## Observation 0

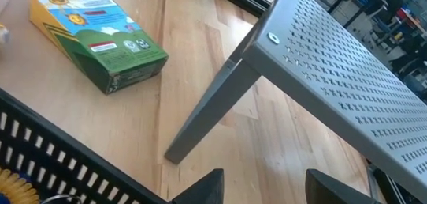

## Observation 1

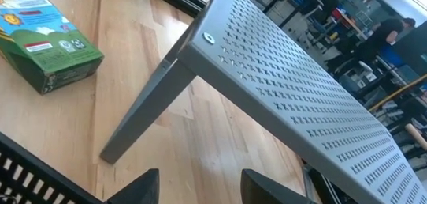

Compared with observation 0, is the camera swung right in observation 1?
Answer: yes
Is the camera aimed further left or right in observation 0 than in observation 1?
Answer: left
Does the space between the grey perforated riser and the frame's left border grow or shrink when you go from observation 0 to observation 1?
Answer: shrink
